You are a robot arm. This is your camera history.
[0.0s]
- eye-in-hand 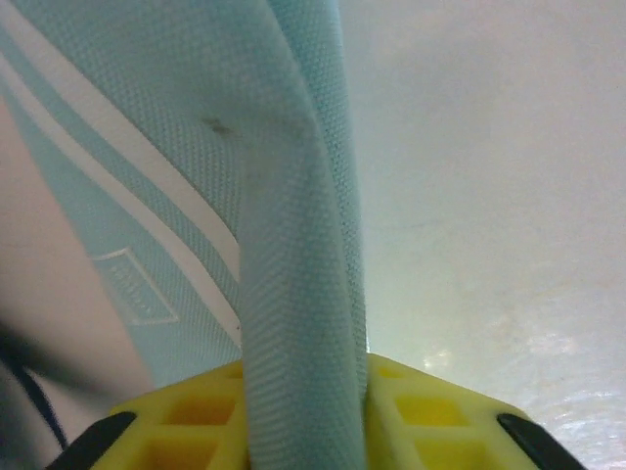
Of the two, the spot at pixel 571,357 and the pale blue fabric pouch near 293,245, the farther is the spot at pixel 571,357.
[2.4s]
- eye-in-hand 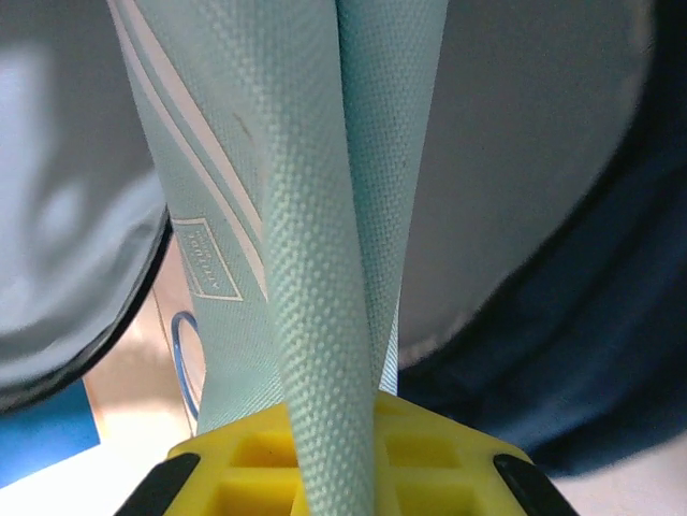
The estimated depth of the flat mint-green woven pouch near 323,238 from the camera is 6 cm.
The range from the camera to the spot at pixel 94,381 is 68 cm.
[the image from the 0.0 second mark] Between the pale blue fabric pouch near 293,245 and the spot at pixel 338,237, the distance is 1 cm.
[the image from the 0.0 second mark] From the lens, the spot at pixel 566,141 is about 8 cm away.
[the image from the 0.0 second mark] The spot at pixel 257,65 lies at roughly 7 cm from the camera.
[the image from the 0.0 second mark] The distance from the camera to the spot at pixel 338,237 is 7 cm.
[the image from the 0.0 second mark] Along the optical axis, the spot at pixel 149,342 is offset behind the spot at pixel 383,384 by 6 cm.
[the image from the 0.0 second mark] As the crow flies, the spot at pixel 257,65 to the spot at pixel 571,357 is 10 cm.
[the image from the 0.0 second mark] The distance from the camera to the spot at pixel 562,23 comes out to 8 cm.
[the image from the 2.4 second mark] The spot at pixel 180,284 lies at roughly 61 cm from the camera.
